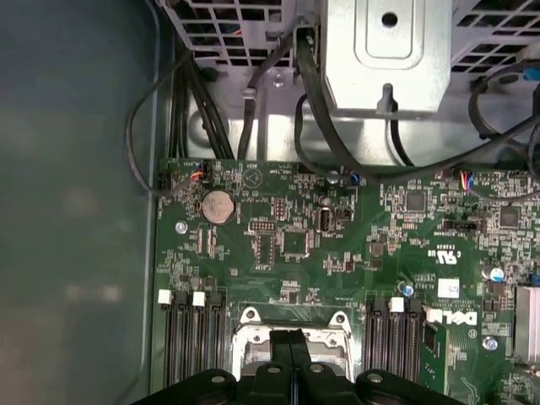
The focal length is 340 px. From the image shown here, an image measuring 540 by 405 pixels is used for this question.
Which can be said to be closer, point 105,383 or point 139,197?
point 105,383

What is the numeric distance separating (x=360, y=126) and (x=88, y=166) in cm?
16.6

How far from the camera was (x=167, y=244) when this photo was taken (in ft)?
0.699

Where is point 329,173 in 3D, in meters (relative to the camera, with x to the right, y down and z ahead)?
(0.038, -0.020, 0.209)

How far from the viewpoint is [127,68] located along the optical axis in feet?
0.554

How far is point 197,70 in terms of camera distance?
21.8cm

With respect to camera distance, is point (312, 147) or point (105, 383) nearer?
point (105, 383)

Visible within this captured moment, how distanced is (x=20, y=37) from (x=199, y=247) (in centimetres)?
14.2

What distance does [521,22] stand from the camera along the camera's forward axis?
0.516 feet

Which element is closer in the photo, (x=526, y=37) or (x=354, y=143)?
(x=526, y=37)

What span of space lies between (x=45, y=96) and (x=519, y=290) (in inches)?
10.14

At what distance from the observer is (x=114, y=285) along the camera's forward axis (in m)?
0.167

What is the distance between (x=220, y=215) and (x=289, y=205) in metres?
0.043

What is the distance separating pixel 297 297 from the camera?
0.687 feet

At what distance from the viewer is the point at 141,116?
7.45 inches

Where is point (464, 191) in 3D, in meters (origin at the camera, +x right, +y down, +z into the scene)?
(0.122, -0.009, 0.207)

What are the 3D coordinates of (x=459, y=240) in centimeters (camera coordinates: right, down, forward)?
(11.9, 2.1, 20.6)

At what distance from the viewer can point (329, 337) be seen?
0.202m

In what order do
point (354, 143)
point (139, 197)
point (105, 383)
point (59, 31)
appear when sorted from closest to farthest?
point (59, 31) < point (105, 383) < point (139, 197) < point (354, 143)

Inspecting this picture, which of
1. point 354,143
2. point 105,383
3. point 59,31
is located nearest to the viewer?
point 59,31

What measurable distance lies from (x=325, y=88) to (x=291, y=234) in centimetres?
10.0

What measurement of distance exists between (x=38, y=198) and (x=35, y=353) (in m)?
0.052

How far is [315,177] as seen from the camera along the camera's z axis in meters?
0.210
